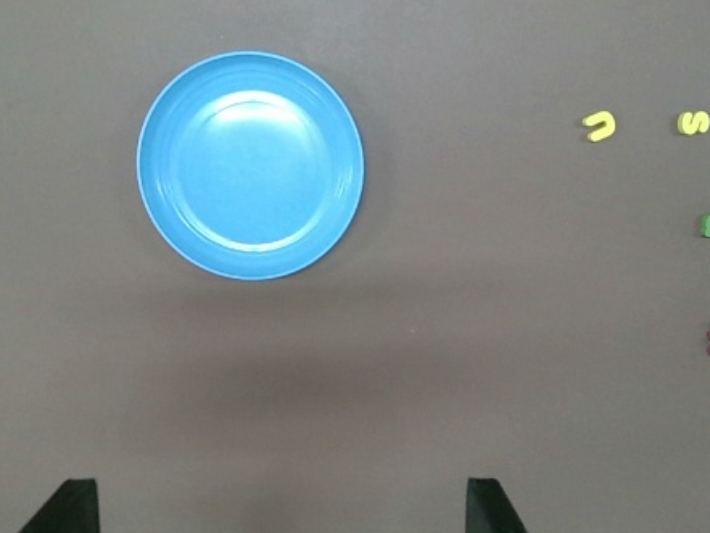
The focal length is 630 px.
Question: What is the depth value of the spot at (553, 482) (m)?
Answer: 0.639 meters

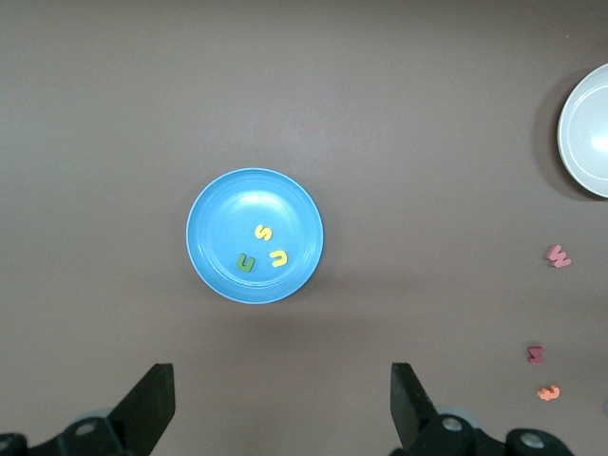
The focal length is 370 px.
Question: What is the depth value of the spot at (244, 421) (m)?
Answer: 0.581 meters

